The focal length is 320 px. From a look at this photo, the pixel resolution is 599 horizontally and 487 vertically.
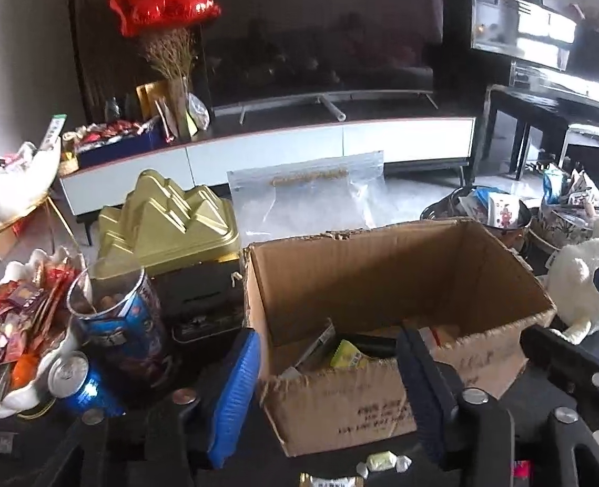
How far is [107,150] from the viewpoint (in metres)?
1.148

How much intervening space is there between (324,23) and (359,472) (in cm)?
157.5

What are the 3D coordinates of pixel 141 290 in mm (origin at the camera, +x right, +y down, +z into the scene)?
(-156, 44, 289)

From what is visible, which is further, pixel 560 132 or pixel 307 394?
pixel 560 132

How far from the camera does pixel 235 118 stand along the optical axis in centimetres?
139.6

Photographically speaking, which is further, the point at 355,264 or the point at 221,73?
the point at 221,73

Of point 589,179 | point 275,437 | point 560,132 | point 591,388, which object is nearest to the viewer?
point 591,388

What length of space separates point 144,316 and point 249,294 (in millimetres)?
131

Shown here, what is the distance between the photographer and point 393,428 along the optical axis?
25.1 cm

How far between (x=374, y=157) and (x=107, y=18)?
1579mm

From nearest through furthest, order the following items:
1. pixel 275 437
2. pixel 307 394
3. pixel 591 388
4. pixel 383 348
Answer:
pixel 591 388 → pixel 307 394 → pixel 275 437 → pixel 383 348

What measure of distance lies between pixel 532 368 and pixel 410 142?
122.0 centimetres

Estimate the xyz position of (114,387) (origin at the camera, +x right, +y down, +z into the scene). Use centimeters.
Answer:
(-19.5, 14.5, 27.2)

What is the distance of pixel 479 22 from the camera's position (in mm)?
1136

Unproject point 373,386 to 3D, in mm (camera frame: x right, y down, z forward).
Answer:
(47, 94, 194)

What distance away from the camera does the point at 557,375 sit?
0.298 feet

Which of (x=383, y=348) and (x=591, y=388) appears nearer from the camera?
(x=591, y=388)

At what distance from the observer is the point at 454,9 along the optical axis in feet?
3.862

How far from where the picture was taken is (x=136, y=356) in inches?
11.62

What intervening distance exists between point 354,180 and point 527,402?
1.161ft

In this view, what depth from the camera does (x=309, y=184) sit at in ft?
1.341

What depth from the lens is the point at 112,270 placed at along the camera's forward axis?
0.359 metres

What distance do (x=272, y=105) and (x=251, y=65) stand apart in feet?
0.757
